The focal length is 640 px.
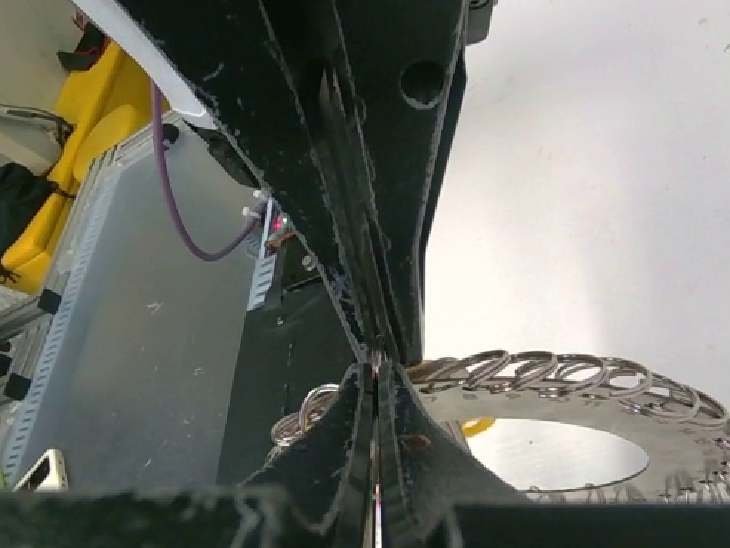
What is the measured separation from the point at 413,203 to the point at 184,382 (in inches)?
20.14

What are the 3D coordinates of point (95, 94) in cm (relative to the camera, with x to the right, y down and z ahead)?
(-109.4, -72.9, 265.1)

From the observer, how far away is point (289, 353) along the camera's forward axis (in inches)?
20.44

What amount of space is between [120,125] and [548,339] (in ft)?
7.798

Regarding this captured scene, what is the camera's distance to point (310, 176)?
119mm

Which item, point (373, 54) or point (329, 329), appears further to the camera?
point (329, 329)

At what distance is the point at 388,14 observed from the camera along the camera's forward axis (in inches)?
3.80

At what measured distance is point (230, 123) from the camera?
0.361ft

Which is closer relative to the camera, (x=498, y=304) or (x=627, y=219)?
(x=627, y=219)

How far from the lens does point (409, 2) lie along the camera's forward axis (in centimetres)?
9.5

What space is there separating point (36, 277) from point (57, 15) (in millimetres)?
1380

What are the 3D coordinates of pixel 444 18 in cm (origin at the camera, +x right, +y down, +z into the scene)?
(1.2, -3.8, 9.7)

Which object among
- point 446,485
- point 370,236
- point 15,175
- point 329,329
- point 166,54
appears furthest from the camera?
point 15,175

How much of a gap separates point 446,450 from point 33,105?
3.188 meters

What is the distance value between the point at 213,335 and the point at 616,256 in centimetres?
37.1

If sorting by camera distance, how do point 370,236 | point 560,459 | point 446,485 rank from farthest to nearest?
point 560,459 → point 370,236 → point 446,485

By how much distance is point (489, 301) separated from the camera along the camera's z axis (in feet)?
1.390

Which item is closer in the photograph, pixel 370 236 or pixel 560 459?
pixel 370 236

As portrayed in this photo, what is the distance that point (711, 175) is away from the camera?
1.222 ft

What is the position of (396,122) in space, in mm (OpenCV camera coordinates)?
(5, -26, 111)

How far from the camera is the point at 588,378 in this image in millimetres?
158

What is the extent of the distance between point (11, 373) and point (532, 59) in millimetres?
692

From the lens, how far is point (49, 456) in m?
0.640
